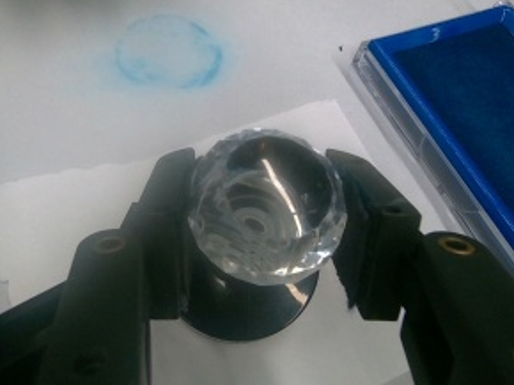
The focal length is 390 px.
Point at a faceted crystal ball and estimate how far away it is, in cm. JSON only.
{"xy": [266, 219], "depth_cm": 8.5}
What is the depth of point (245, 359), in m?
0.116
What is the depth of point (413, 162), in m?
0.162
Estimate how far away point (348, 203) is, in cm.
8.8
